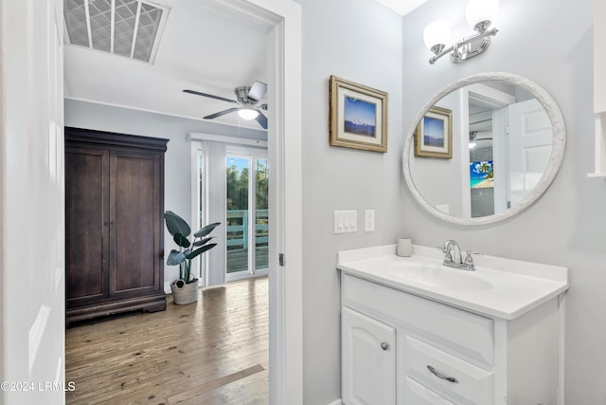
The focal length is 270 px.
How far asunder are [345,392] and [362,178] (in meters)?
1.18

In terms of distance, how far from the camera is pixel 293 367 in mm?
1315

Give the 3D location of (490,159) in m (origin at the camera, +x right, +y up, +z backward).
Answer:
(0.98, 0.22, -1.41)

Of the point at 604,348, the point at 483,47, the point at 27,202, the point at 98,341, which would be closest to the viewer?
the point at 27,202

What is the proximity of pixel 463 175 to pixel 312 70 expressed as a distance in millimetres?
1016

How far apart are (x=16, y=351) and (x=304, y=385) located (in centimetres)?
138

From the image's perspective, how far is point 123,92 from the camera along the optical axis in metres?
3.02

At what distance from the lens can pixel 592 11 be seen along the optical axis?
108cm

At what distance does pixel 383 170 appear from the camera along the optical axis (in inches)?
67.0

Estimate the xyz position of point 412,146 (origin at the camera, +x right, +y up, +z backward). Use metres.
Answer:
(0.70, 0.36, -1.72)

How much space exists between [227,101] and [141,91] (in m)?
1.07

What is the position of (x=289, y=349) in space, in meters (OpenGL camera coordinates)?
(-0.07, -0.71, -1.31)

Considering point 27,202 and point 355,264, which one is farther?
point 355,264

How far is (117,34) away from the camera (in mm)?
1955

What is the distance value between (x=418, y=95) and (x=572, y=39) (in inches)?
27.7

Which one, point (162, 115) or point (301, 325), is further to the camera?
point (162, 115)

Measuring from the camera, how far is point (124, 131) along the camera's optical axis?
3.45 metres

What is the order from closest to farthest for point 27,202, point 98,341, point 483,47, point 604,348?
1. point 27,202
2. point 604,348
3. point 483,47
4. point 98,341

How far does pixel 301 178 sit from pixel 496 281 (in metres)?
1.00

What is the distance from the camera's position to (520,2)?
50.6 inches

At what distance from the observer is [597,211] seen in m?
1.07

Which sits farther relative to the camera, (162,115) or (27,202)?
(162,115)

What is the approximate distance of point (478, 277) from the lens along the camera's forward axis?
127 cm
